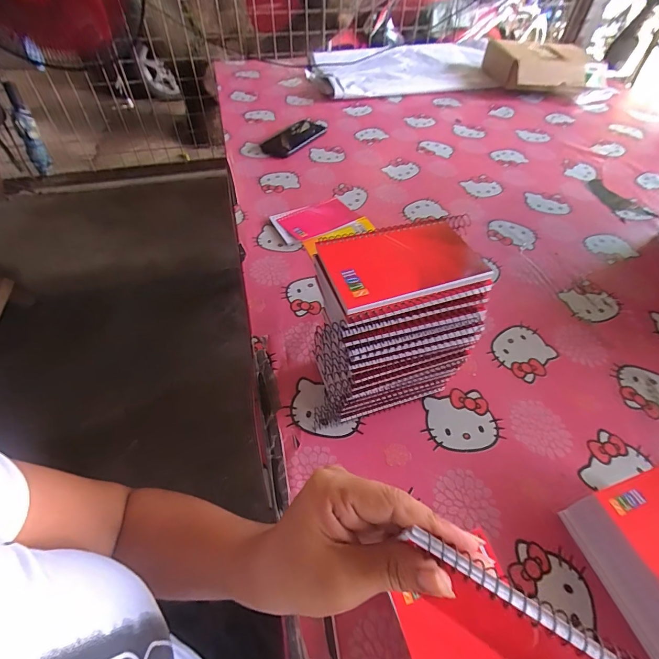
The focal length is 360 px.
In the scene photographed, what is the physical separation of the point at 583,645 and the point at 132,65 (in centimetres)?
168.8

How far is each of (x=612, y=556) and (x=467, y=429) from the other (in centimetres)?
15.2

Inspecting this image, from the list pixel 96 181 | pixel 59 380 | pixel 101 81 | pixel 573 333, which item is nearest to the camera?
pixel 573 333

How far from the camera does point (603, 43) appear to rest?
59.48 inches

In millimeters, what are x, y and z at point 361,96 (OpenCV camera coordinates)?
(89, -641, 988)

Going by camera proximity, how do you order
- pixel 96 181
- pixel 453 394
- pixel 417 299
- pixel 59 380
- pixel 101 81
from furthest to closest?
pixel 59 380 → pixel 96 181 → pixel 101 81 → pixel 453 394 → pixel 417 299

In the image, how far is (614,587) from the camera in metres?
0.287

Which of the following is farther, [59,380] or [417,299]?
[59,380]

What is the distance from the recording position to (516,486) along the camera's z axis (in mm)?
366

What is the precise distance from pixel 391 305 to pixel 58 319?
5.906ft

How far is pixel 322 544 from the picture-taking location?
18.4 cm

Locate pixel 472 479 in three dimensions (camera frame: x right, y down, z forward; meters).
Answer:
(0.147, 0.153, 0.368)

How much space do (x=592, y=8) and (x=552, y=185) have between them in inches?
45.94

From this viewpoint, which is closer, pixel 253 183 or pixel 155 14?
pixel 253 183

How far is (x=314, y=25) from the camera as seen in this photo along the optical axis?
123.9cm

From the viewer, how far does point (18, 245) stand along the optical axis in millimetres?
1462

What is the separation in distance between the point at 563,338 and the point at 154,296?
1.648 meters

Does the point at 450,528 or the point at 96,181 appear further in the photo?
the point at 96,181

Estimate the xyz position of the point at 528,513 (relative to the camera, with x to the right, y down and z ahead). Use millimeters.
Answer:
(195, 179, 351)

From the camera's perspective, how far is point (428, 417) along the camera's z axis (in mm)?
409

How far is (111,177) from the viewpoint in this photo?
138.7 centimetres

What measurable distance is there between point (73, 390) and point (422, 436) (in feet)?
5.657

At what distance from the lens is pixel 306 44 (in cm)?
124.9
